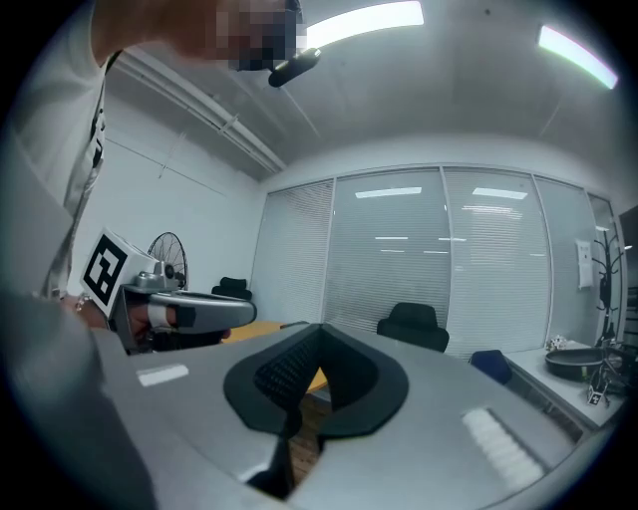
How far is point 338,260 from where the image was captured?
4.619 feet

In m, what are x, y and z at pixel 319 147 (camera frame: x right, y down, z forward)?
(-0.009, -1.391, 1.769)

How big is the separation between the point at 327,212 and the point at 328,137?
3.741ft

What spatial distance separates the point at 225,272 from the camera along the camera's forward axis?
1755 mm

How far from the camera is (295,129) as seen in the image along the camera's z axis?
2081mm

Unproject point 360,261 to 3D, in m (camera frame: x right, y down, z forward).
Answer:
(0.359, 0.084, 1.312)

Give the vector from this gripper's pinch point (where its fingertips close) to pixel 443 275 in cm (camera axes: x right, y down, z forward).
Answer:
(97.2, 13.0, 87.3)

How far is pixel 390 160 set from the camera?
1.309 metres

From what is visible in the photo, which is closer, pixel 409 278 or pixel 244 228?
pixel 409 278

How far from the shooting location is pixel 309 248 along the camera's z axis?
5.120 ft

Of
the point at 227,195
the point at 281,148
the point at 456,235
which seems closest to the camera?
the point at 456,235

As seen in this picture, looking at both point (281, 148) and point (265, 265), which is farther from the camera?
point (281, 148)

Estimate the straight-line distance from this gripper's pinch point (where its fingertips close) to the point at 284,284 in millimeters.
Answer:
1599

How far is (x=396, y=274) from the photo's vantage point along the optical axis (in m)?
1.158

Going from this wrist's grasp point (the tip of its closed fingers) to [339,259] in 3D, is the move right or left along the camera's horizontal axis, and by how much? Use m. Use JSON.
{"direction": "right", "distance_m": 0.189}

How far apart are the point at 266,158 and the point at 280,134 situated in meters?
0.825

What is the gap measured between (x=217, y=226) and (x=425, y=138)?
8.529 feet

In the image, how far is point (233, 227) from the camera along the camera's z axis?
1.850 m

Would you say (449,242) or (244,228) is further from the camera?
(244,228)

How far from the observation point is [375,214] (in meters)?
1.325

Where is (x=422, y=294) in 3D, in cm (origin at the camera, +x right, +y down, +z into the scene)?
(80.7, 33.5, 103.3)

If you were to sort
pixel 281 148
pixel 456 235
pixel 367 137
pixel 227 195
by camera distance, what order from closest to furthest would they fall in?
pixel 456 235 < pixel 367 137 < pixel 227 195 < pixel 281 148

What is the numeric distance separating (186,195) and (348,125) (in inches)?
86.57

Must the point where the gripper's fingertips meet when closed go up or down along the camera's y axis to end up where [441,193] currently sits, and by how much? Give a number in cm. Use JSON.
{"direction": "up", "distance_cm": 57.0}

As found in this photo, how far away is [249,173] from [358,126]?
1679mm

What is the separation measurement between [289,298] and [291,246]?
574 millimetres

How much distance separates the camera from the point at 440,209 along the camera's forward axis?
106.0 centimetres
